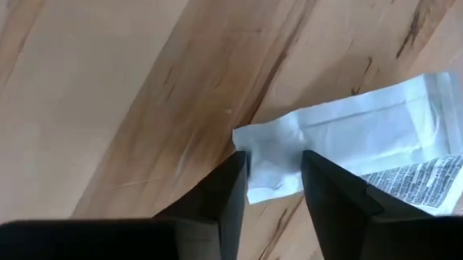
So is the white packet at (392, 127) left of the fingers, or right of them? Tell me briefly.
My answer: right.
At what distance from the camera does the white packet at (392, 127) appear? No need to be exact. Tell me briefly.
Estimated at 10 cm.
